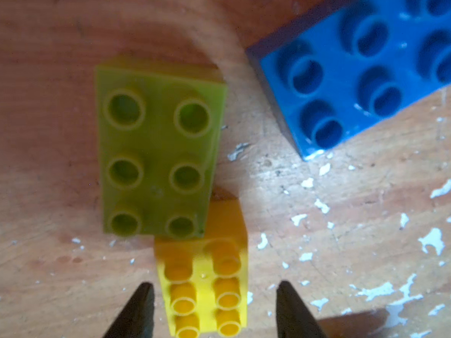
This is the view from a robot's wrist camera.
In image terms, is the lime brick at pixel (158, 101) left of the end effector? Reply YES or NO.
YES
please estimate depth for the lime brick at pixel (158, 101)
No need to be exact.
6 cm
